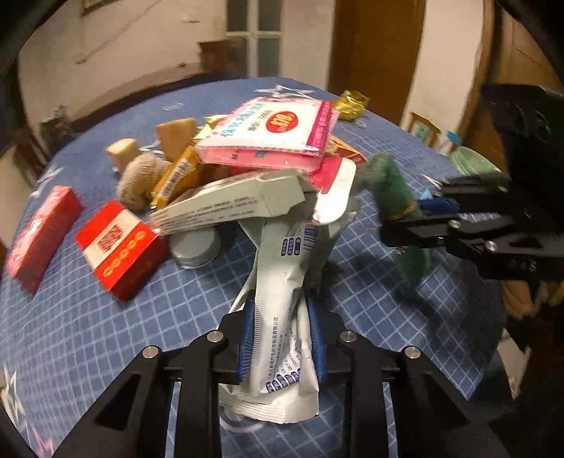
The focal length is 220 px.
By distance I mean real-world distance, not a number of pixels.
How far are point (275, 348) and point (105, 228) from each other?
0.181 meters

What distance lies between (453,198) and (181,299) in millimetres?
229

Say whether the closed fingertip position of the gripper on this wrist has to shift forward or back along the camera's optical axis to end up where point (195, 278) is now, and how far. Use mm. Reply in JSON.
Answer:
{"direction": "forward", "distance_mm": 25}

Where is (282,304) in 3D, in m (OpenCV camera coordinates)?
(0.000, 0.032, 0.104)

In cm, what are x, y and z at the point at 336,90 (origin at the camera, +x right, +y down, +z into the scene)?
(54.1, -151.4, 175.8)

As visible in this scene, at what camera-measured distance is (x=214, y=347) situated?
0.069 metres

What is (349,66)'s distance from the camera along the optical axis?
153.9cm

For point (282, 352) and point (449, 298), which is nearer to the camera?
point (282, 352)

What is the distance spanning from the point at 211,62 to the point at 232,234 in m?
1.979

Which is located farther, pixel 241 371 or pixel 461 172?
pixel 461 172

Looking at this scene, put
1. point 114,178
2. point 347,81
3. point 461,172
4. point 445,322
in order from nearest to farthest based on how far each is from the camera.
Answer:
point 445,322
point 114,178
point 461,172
point 347,81

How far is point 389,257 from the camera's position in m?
0.176

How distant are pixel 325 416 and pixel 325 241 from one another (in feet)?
0.371

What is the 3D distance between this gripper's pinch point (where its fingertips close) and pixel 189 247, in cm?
8.0

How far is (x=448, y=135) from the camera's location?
0.987 m

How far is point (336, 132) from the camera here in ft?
1.047

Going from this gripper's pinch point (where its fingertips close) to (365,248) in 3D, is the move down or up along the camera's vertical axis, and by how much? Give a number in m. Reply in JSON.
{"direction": "up", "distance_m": 0.028}

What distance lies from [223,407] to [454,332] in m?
0.190

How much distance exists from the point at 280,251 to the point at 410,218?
8.4 cm

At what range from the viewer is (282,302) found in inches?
4.11

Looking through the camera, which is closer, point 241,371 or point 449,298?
point 241,371

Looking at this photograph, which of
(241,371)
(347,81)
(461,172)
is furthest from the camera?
(347,81)

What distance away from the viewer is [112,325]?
0.400 ft

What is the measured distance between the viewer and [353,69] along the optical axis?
153.2cm

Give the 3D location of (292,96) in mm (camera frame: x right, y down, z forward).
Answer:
(23, -350, 444)

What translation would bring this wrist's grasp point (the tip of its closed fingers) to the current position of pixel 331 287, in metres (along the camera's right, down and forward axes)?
(0.037, 0.001, 0.027)

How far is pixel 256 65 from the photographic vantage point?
5.827ft
